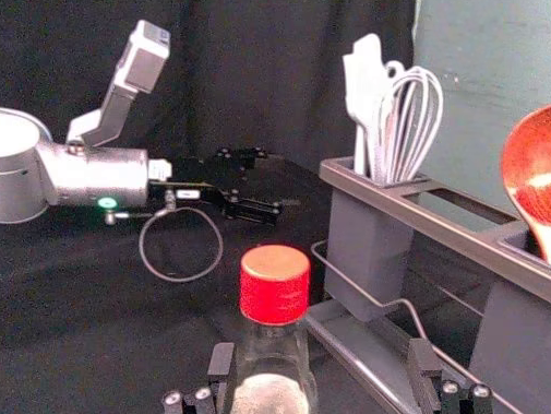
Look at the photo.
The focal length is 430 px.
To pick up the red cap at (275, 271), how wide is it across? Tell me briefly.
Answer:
The red cap at (275, 271) is roughly 2.8 centimetres across.
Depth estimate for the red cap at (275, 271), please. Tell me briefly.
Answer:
The camera is separated from the red cap at (275, 271) by 17.6 centimetres.
